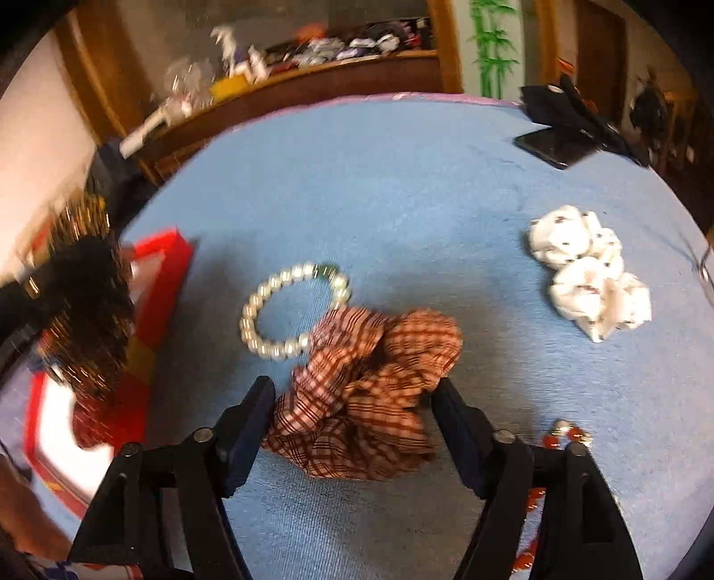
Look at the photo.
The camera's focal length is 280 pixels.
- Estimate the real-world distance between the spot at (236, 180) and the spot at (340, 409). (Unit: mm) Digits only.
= 317
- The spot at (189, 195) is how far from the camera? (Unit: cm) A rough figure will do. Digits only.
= 32
